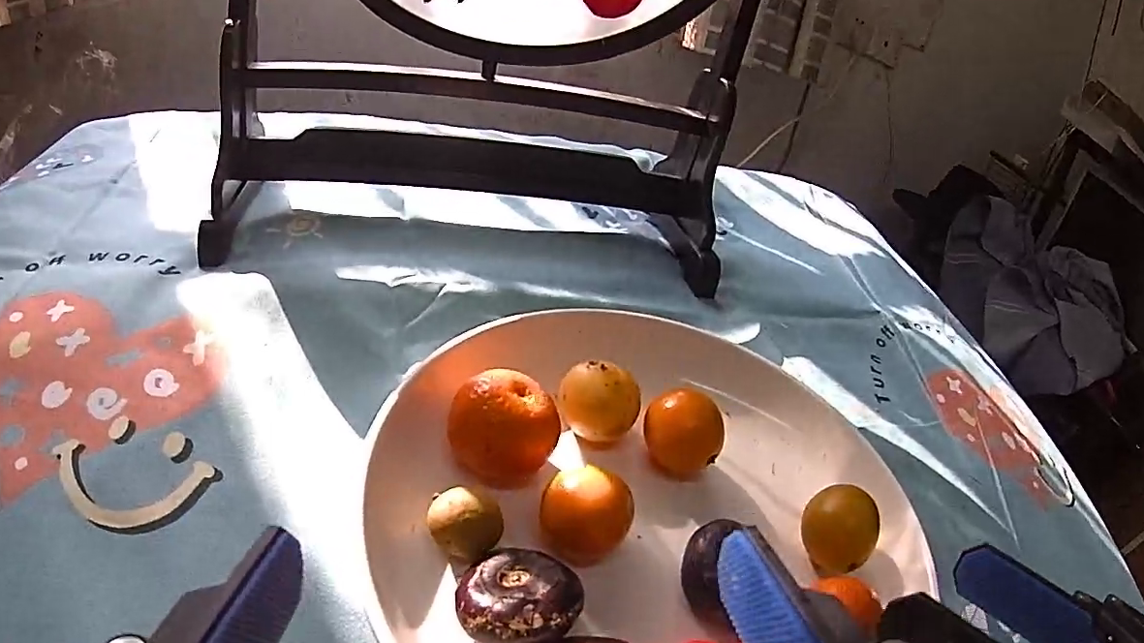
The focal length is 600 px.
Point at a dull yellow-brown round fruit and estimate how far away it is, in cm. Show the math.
Position in the image: (597, 395)
Endpoints: (569, 370), (628, 429)
Span in pixels = √((628 − 569)² + (429 − 370)²) = 83 px
True span ≈ 3.8 cm
Depth = focal length × true span / span in pixels = 600 × 3.8 / 83 = 27.5 cm
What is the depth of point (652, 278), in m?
0.408
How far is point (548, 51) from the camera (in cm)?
35.1
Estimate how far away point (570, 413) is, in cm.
26.4
